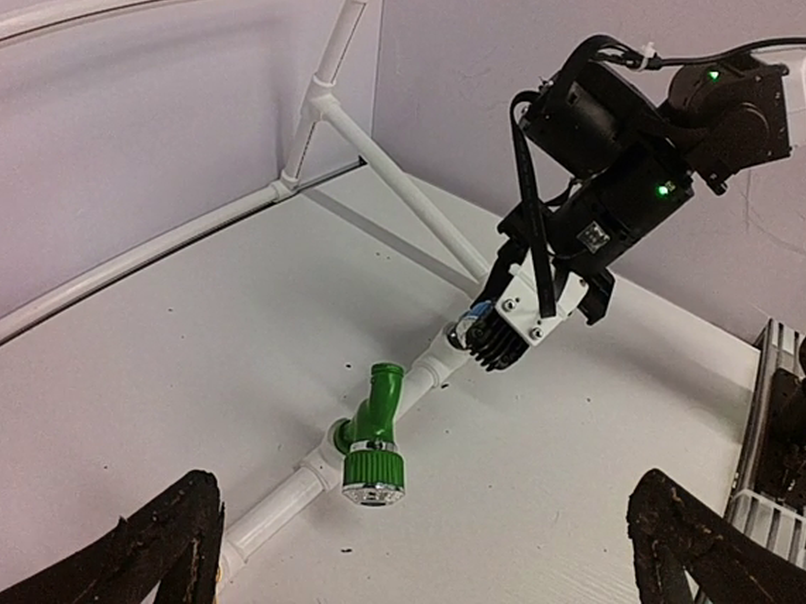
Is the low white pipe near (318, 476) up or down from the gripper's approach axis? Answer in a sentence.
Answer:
In gripper coordinates, pointing straight at the low white pipe near (318, 476) requires the gripper to move down.
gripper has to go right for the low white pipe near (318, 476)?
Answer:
No
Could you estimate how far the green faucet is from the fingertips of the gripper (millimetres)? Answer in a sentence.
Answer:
From the fingertips, the distance to the green faucet comes to 200 millimeters.
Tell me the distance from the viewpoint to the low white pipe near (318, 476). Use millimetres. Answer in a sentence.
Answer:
In this image, the depth of the low white pipe near (318, 476) is roughly 343 millimeters.
